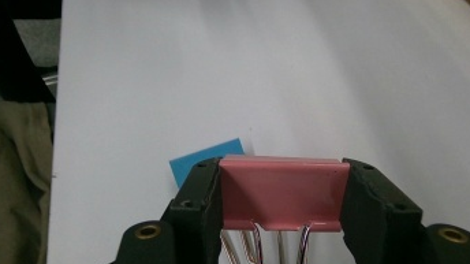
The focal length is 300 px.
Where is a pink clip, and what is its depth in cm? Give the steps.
Pixel: (283, 192)
Endpoints: (223, 192), (342, 196)
Span in pixels = sqrt((342 - 223)**2 + (196 - 192)**2) = 119 px
Actual span ~ 3.3 cm
Depth = focal length * actual span / span in pixels = 300 * 3.3 / 119 = 8.3 cm
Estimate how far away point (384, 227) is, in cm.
6.3
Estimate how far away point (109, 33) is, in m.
0.247
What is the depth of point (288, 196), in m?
0.081
